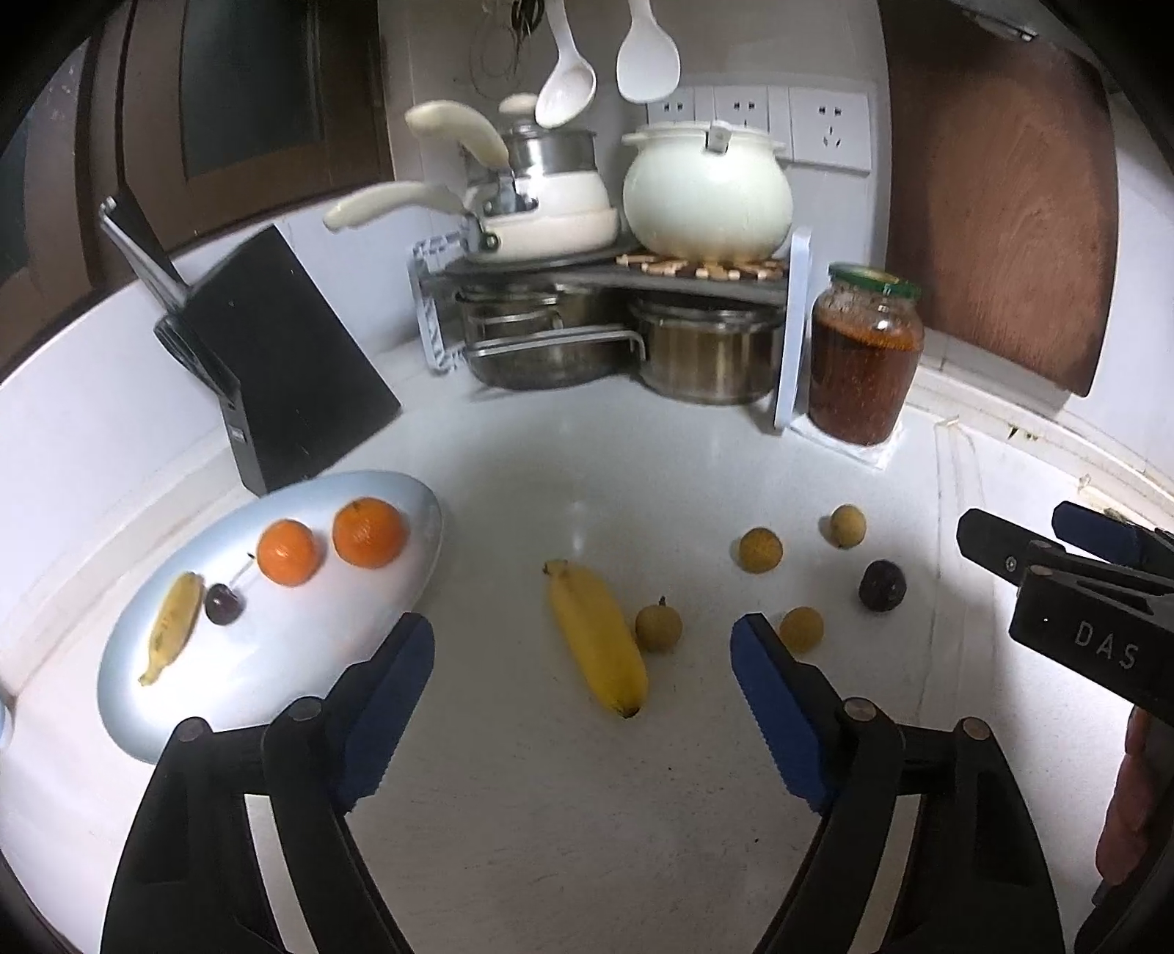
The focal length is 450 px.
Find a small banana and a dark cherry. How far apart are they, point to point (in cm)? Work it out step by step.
Small banana: at (588, 614), depth: about 21.0 cm
Dark cherry: at (882, 584), depth: about 20.6 cm
Offset in the image plane: about 16.3 cm
Depth offset = 21.0 - 20.6 = 0.4 cm
Total distance = sqrt(offset in the image plane^2 + depth offset^2) = sqrt(16.3^2 + 0.4^2) = 16.3 cm
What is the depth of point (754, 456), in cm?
34.2
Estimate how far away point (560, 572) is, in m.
0.244
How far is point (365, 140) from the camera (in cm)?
39.8
